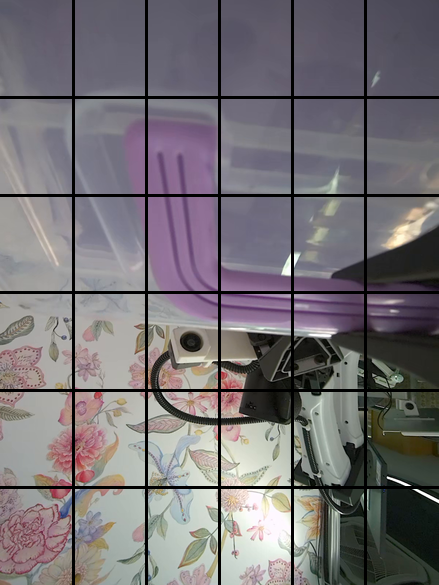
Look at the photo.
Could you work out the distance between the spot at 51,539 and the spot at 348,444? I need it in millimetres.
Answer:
Going straight from the spot at 51,539 to the spot at 348,444 covers 702 millimeters.
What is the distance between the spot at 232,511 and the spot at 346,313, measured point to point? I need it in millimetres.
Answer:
The distance from the spot at 232,511 to the spot at 346,313 is 881 millimeters.
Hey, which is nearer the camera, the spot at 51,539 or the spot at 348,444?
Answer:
Measured from the camera, the closer of the spot at 51,539 and the spot at 348,444 is the spot at 348,444.
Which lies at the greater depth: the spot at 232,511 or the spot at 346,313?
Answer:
Between the spot at 232,511 and the spot at 346,313, the one lying at greater depth is the spot at 232,511.
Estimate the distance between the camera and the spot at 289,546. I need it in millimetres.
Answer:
The depth at the spot at 289,546 is 703 millimeters.
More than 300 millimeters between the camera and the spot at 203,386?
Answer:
yes
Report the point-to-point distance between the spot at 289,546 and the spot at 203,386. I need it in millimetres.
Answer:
The vector from the spot at 289,546 to the spot at 203,386 has a length of 551 millimeters.
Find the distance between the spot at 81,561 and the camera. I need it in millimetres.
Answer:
The distance from the camera to the spot at 81,561 comes out to 549 millimeters.
